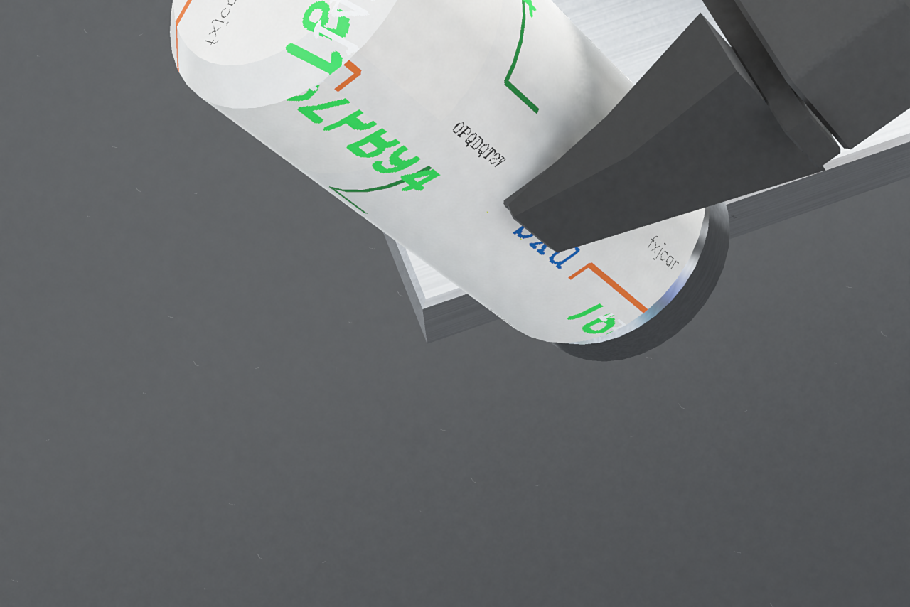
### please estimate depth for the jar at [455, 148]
About 37.5 cm.

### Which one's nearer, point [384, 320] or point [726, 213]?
It looks like point [726, 213] is nearer.

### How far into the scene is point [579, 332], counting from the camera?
The camera is 43.8 cm from point [579, 332].

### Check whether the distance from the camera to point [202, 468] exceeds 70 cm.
Yes

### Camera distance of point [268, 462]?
Roughly 133.1 cm from the viewpoint.

